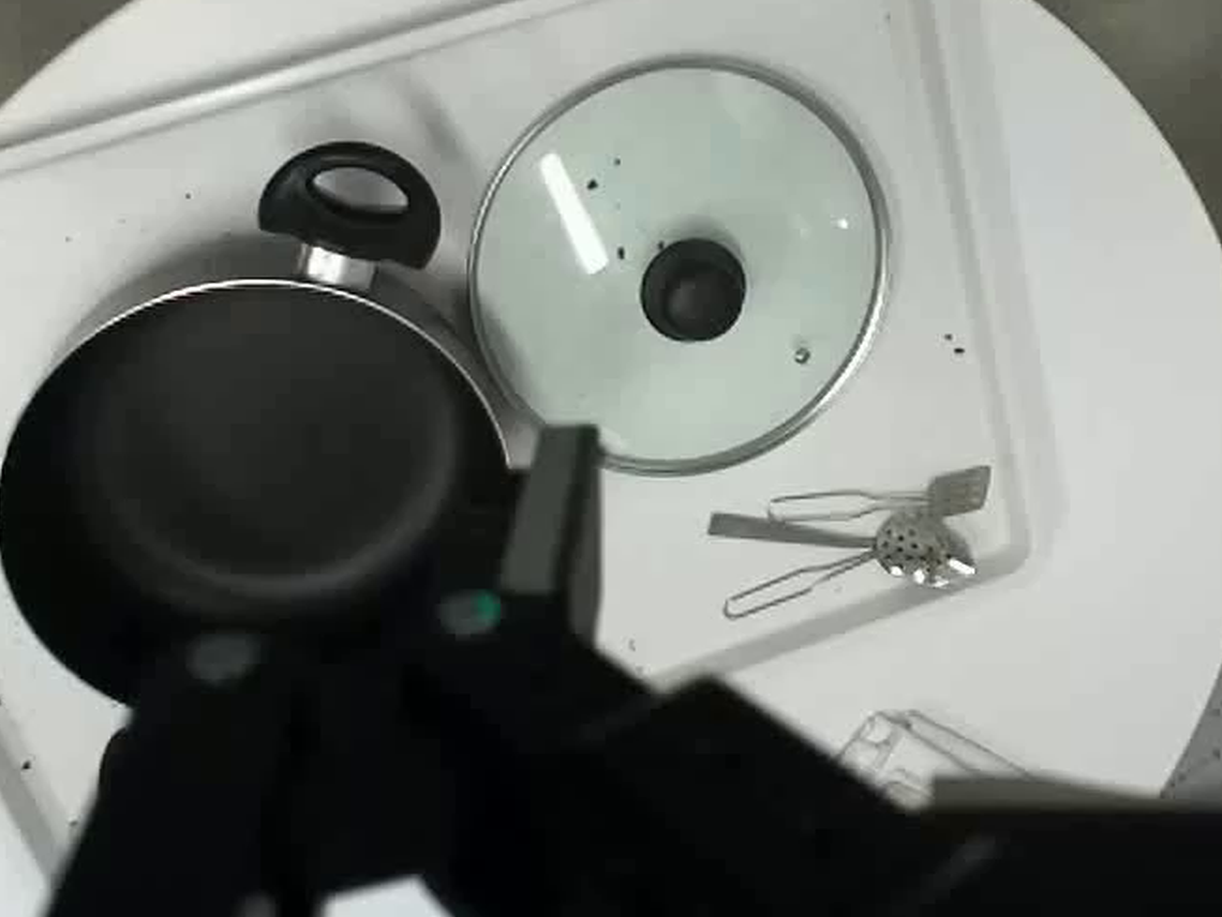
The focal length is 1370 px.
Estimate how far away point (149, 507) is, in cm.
76.2
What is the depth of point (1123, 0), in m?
1.512
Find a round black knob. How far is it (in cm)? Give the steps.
Location: (698, 274)
Opposite edges: (641, 289), (745, 289)
Size in the image = 745 - 641 = 104 px
Actual size ≈ 5.9 cm
Distance from the camera = focal length * actual size / size in the image = 1370 * 5.9 / 104 = 77.7 cm
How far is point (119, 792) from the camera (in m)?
0.094
